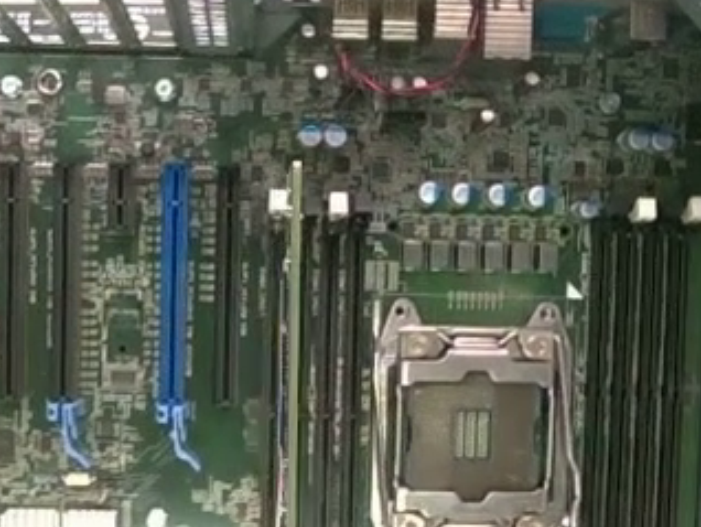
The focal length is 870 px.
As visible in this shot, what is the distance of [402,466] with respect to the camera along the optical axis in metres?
0.33

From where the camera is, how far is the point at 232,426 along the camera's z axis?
33.0 centimetres

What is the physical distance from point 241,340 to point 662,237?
0.17 metres

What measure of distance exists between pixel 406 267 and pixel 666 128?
11.5cm

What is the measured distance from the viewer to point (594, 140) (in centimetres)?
35.1

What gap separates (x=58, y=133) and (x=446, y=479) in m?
0.20

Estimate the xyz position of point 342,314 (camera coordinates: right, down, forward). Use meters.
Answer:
(-0.003, 0.020, 0.335)

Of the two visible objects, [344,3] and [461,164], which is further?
[461,164]

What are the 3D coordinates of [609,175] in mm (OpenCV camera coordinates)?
(99, -33, 351)

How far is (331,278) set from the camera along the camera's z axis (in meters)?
0.34

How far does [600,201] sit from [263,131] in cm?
13.2

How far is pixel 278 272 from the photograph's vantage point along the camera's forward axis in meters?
0.33

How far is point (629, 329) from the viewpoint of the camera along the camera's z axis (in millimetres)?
347

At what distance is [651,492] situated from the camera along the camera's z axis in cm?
34.7

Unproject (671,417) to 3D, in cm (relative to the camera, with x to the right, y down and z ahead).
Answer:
(12.4, 6.0, 34.8)

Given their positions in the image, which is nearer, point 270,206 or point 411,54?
point 270,206

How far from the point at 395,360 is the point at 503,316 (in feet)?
0.15

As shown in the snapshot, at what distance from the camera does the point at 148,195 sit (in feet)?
1.08

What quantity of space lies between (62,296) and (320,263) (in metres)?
0.10

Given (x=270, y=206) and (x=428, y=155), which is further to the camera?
(x=428, y=155)

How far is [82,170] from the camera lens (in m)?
0.32
